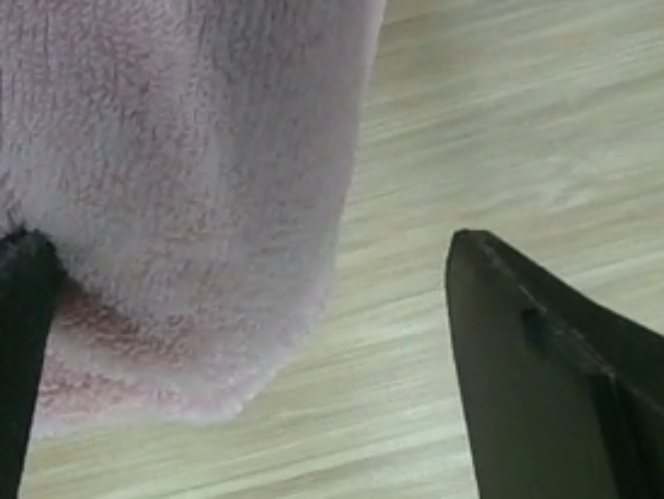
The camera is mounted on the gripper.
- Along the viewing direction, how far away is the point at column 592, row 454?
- roughly 0.091m
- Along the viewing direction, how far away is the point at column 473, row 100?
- roughly 0.190m
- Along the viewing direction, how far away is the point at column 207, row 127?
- roughly 0.126m
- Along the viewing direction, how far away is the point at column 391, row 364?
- roughly 0.225m
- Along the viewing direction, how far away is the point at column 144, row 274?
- roughly 0.143m
